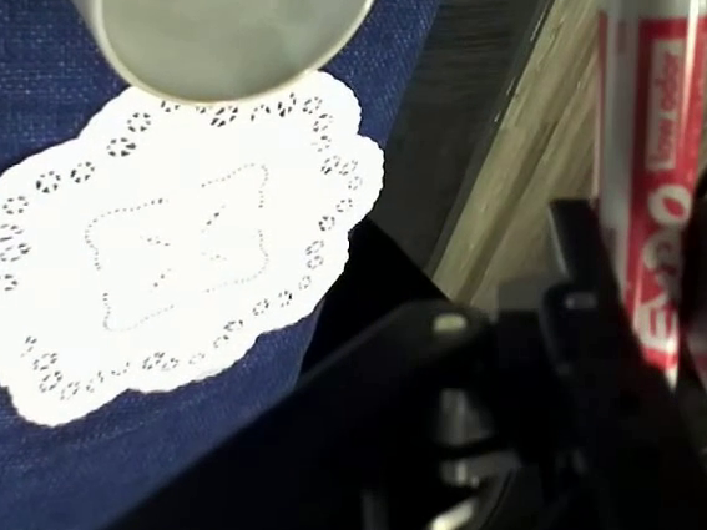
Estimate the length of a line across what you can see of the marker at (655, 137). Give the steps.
True size ≈ 1.7 cm
Edges: (598, 132), (701, 142)
Size in pixels = √((701 − 598)² + (142 − 132)²) = 103 px
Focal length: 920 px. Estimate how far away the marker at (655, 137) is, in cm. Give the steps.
Distance = focal length × true size / size in pixels = 920 × 1.7 / 103 = 15.2 cm
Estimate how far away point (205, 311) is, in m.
0.577
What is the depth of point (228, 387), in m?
0.653
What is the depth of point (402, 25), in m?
0.507
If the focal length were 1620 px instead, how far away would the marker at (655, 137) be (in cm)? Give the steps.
Distance = focal length × true size / size in pixels = 1620 × 1.7 / 103 = 26.7 cm
